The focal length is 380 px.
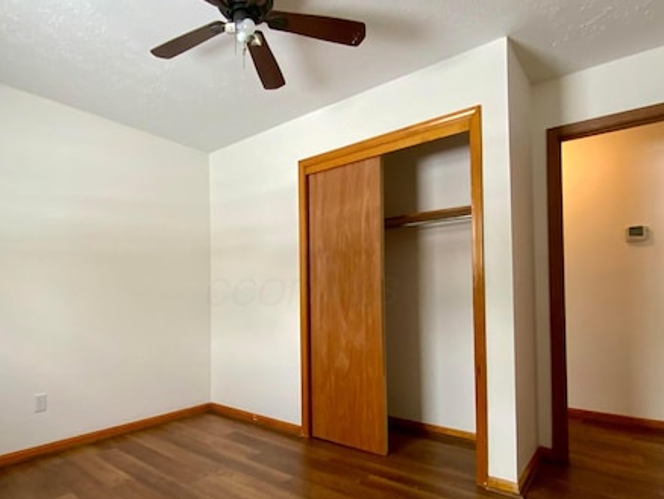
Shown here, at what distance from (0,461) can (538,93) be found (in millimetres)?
4415

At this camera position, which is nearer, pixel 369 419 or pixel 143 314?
pixel 369 419

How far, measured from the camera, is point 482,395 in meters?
2.16

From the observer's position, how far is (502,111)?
2289 millimetres

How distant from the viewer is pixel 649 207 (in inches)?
133

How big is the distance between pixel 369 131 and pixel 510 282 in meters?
1.41

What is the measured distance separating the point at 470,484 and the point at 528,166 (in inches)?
79.2

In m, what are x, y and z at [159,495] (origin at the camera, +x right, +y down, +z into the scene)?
(-0.98, 1.40, 1.90)

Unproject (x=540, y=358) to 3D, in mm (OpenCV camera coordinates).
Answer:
(1378, 756, 2579)

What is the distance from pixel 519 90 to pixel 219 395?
3.44 metres

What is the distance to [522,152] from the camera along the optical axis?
2501 mm

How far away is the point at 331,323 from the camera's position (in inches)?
112

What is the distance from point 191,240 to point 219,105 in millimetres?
1311

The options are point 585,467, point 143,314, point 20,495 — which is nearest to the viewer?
point 20,495

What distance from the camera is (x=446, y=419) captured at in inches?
115

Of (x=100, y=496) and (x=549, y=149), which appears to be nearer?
(x=100, y=496)

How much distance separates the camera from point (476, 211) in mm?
2316

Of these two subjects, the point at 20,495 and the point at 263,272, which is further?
the point at 263,272

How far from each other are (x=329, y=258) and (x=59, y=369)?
2.19 m

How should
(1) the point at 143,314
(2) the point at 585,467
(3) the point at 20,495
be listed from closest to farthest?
(3) the point at 20,495
(2) the point at 585,467
(1) the point at 143,314

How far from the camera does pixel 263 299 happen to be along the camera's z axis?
131 inches

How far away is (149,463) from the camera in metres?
2.29

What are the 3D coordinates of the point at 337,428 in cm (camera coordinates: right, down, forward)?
(3, 137, 271)
